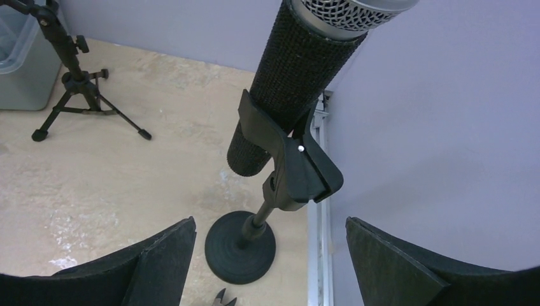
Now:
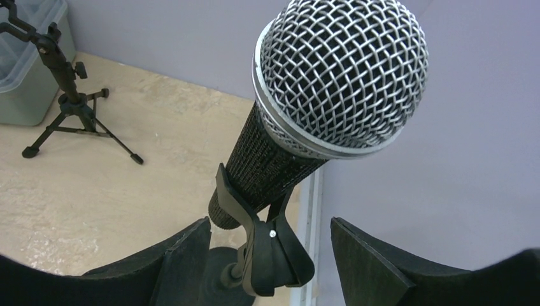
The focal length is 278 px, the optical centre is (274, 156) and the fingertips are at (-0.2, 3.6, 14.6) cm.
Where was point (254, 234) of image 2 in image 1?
[283, 150]
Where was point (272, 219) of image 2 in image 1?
[298, 137]
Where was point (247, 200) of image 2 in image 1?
[274, 118]
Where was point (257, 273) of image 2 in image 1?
[291, 183]
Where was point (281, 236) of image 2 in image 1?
[309, 151]
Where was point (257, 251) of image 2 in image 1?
[289, 164]
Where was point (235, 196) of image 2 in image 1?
[263, 114]
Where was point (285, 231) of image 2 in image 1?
[312, 145]
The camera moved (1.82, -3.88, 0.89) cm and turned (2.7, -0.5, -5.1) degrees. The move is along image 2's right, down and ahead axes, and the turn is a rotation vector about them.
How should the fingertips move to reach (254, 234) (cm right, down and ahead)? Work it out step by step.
Same point in image 1: (283, 150)
Lens distortion: small
Corrected for the turn = (283, 150) rotated by (-2.7, 0.5, 5.1) degrees = (285, 164)
Shift in y = 164 − 234 = -70 px
Pixels from centre = 164 − 156 = 8 px
Depth = (focal length × move down − pixels from centre × move ahead) / shift = (278 × (-3.88) − 8 × 0.89) / (-70) = (-1078.64 − 7.12) / (-70) = -1085.76 / (-70) = 15.5 cm
Right of the camera = (x − centre x) × depth / focal length = (254 − 274) × 15.5 / 278 = -1.1 cm
Down from the camera = (y − centre y) × depth / focal length = (234 − 156) × 15.5 / 278 = 4.3 cm
From the fingertips = (right, down, depth) − fingertips = (-1.1, 4.3, 15.5) − (-0.2, 3.6, 14.6) = (-0.9, 0.7, 0.9) cm
Is that point where the fingertips would close? maybe
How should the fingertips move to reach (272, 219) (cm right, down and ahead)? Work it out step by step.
Same point in image 1: (298, 137)
Lens distortion: small
Corrected for the turn = (298, 137) rotated by (-2.7, 0.5, 5.1) degrees = (301, 152)
Shift in y = 152 − 219 = -67 px
Pixels from centre = 152 − 156 = -4 px
Depth = (focal length × move down − pixels from centre × move ahead) / shift = (278 × (-3.88) − (-4) × 0.89) / (-67) = (-1078.64 − (-3.56)) / (-67) = -1075.08 / (-67) = 16.0 cm
Right of the camera = (x − centre x) × depth / focal length = (272 − 274) × 16.0 / 278 = -0.1 cm
Down from the camera = (y − centre y) × depth / focal length = (219 − 156) × 16.0 / 278 = 3.6 cm
From the fingertips = (right, down, depth) − fingertips = (-0.1, 3.6, 16.0) − (-0.2, 3.6, 14.6) = (0.1, 0.0, 1.4) cm
Is that point where the fingertips would close? maybe
